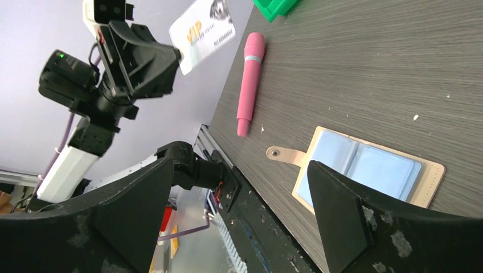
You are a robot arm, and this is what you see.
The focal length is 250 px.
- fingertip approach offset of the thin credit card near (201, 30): 15.1 centimetres
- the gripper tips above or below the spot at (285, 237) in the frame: above
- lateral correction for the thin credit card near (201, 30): 3.8 centimetres left
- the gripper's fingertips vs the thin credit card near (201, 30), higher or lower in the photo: lower
